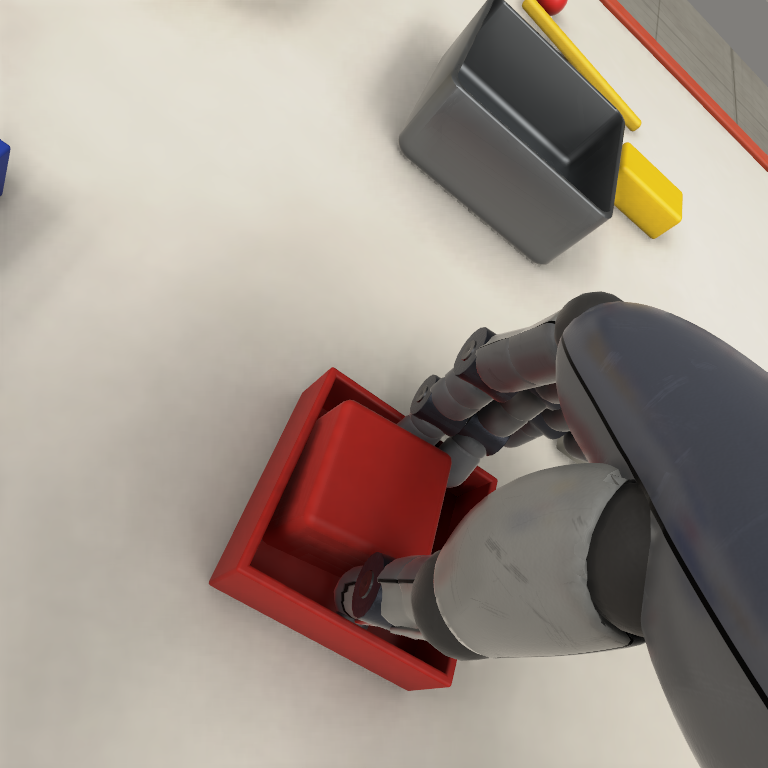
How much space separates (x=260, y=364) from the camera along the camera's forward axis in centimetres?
22.2

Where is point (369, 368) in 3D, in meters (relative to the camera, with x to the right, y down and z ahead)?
(-0.005, -0.006, 0.248)

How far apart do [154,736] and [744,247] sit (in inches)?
20.41

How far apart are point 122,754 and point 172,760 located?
0.012 metres

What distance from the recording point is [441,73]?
313 mm

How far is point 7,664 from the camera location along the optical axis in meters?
0.151

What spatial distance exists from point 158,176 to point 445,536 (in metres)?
0.161

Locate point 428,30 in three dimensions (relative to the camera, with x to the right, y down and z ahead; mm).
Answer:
(25, -202, 376)

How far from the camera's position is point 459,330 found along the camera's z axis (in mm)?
285

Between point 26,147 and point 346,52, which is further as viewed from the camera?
point 346,52

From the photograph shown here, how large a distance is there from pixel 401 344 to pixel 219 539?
109 millimetres

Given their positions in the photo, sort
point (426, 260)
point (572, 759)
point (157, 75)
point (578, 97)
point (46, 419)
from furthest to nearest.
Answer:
point (578, 97) > point (426, 260) > point (157, 75) > point (572, 759) > point (46, 419)

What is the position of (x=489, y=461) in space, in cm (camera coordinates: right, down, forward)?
(4.2, 3.1, 26.3)

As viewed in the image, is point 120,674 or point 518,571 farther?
point 120,674

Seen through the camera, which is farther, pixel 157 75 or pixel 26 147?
pixel 157 75

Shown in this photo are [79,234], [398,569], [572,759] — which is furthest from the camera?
[572,759]

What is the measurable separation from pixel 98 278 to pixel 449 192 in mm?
179

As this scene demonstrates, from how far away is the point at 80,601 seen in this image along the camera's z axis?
0.540 feet

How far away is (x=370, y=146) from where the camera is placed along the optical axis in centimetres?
30.3

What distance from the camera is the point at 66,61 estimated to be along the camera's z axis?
0.750 ft

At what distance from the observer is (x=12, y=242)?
0.192m

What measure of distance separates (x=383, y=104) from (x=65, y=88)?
0.493 ft

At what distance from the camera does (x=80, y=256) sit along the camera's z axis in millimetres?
202
